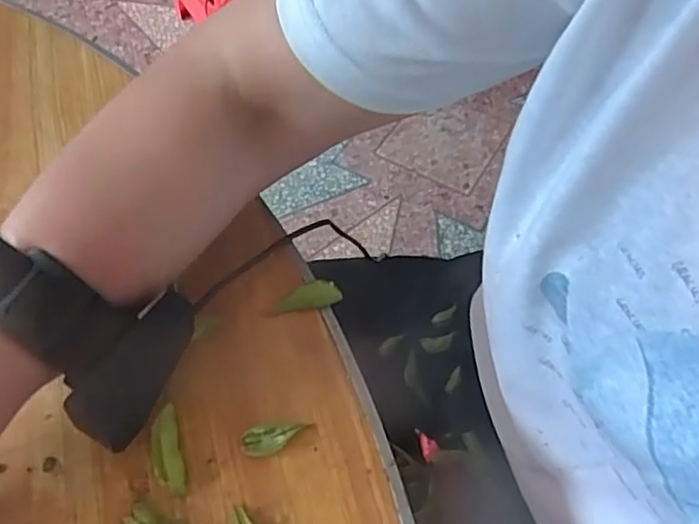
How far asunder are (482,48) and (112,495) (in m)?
0.26

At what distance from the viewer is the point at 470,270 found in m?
0.60

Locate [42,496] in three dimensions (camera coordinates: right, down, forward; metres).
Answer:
(-0.143, 0.109, 0.291)

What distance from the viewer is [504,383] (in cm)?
33.8

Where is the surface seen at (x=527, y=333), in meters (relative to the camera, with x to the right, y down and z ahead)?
(0.083, 0.033, 0.304)

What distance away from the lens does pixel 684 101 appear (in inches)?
8.62

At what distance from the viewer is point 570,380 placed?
29.1 centimetres

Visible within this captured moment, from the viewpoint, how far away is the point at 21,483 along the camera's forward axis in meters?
0.29

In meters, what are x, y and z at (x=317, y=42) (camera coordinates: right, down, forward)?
(-0.013, -0.092, 0.266)

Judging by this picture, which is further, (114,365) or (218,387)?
(218,387)

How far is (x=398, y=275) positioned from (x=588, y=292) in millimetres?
357

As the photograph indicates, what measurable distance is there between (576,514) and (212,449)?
0.20 meters

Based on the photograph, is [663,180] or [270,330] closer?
[663,180]

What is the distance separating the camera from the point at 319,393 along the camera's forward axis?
1.050ft

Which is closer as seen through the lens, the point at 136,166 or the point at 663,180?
the point at 663,180

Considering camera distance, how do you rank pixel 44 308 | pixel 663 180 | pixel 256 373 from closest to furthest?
pixel 663 180
pixel 44 308
pixel 256 373

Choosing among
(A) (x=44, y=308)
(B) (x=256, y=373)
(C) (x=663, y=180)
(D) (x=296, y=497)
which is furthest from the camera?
(B) (x=256, y=373)

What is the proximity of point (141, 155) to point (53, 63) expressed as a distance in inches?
9.00

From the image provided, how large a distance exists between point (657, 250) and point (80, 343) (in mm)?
236

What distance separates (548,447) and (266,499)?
0.15 m

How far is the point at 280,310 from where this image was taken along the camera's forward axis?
342 millimetres

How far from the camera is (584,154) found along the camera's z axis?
237mm

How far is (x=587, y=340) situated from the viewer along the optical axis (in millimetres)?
276
